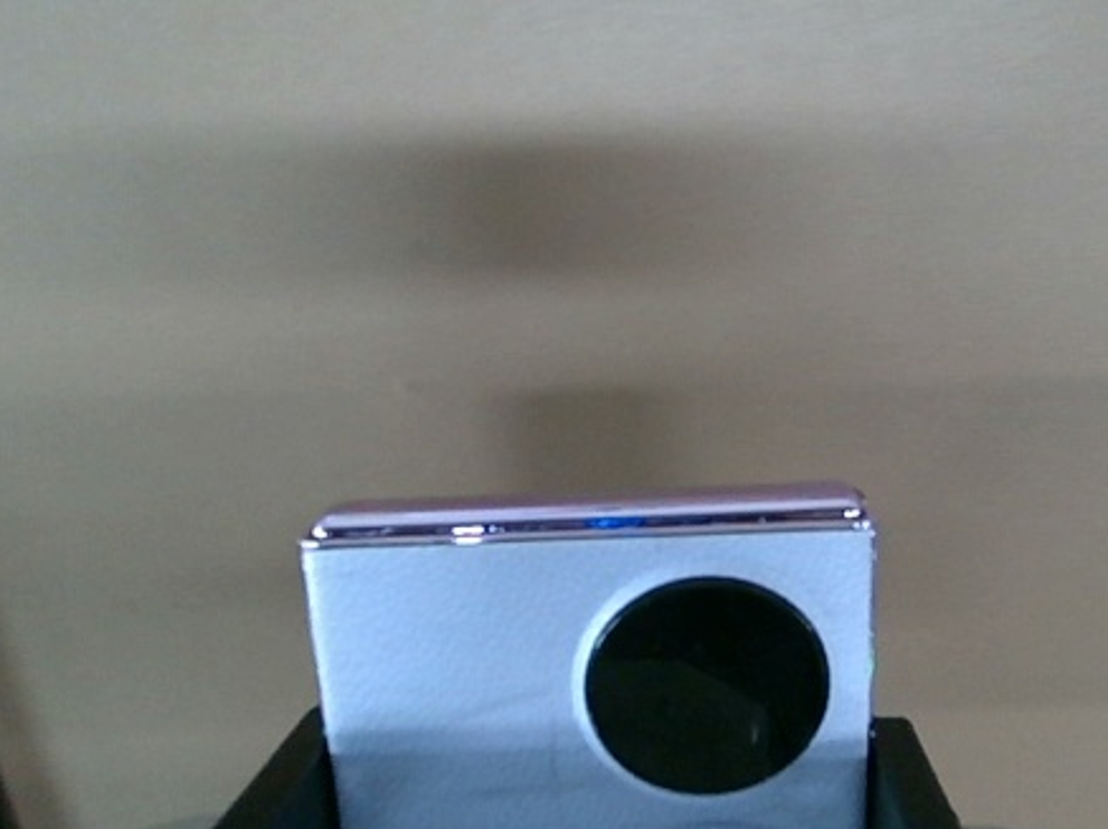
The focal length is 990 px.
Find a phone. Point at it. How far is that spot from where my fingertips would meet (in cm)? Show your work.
Where the fingertips would meet: pixel (610, 747), depth ≈ 16.4 cm
Phone: pixel (599, 700), depth ≈ 12.6 cm
Forward = object depth - fingertip depth = 12.6 - 16.4 = -3.8 cm
Right of the fingertips ≈ 0.1 cm
Down from the fingertips ≈ -2.0 cm
Straight-line distance = sqrt(forward^2 + right^2 + down^2) = sqrt((-3.8)^2 + 0.1^2 + (-2.0)^2) = 4.3 cm
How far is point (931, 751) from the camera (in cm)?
25.8
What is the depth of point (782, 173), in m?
0.21
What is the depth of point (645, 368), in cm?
22.3
